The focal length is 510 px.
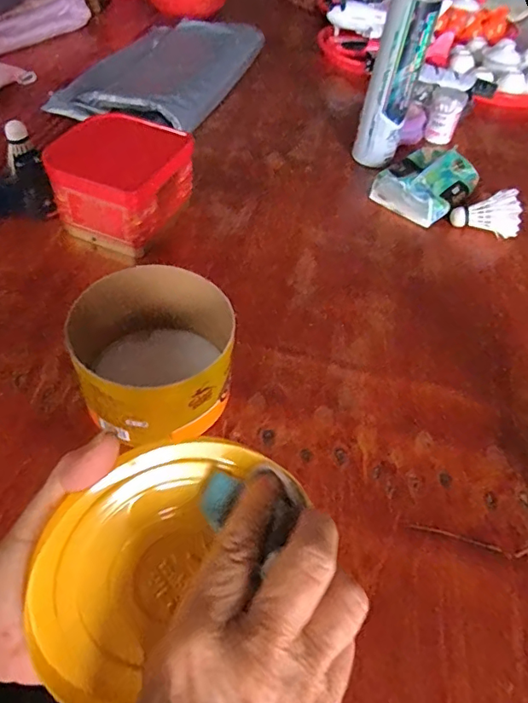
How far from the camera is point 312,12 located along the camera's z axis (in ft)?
3.830

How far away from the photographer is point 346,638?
0.685 feet

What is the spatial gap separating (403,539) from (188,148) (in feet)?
1.595

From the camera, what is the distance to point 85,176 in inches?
22.12

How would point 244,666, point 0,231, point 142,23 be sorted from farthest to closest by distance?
point 142,23 > point 0,231 > point 244,666

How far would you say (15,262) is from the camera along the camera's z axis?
595 mm

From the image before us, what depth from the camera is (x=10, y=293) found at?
0.563 m

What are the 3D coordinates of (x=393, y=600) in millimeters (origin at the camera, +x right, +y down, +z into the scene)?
(99, 189, 400)

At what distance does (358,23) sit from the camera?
1003mm

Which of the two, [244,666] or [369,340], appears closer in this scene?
[244,666]

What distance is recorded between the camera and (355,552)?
415 mm

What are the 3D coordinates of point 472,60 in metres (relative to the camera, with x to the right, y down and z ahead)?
(0.413, -0.580, 0.995)

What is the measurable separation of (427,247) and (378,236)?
0.067 meters

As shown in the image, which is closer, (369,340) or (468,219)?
(369,340)

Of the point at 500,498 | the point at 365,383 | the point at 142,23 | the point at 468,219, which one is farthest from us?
the point at 142,23

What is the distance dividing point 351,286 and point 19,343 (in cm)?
37.4

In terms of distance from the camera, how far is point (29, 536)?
22.8 centimetres

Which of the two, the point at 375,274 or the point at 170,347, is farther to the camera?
the point at 375,274

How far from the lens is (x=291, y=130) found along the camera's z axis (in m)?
0.851

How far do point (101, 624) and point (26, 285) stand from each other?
437 millimetres

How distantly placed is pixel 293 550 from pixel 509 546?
304mm

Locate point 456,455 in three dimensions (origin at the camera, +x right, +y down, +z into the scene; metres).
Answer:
(0.178, 0.095, 0.479)

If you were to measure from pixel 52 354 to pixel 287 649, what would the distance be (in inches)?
15.73
